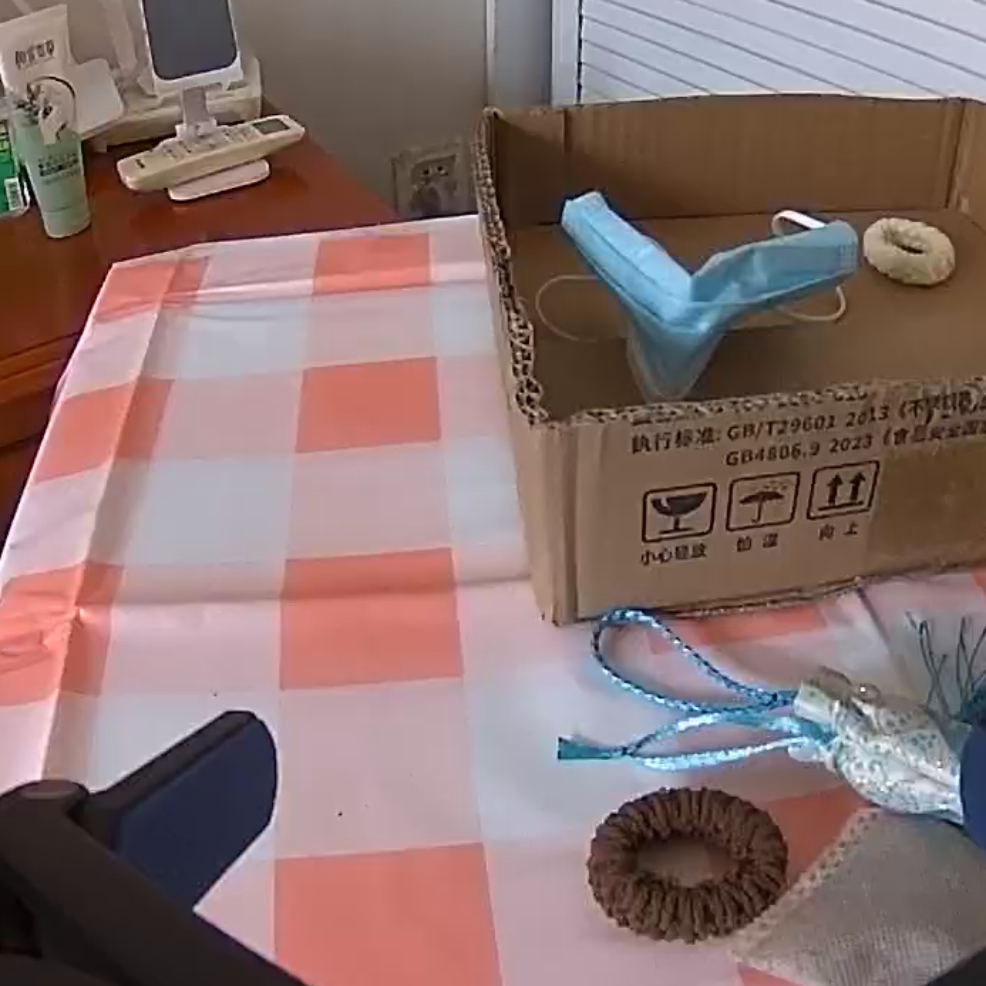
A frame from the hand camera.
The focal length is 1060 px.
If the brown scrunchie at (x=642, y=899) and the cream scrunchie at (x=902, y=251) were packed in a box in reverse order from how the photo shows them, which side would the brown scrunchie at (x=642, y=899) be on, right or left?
right

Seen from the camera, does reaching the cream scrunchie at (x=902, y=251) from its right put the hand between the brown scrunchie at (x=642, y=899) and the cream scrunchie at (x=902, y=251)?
no

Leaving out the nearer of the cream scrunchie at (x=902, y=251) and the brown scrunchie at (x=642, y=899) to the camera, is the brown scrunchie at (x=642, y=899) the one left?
no

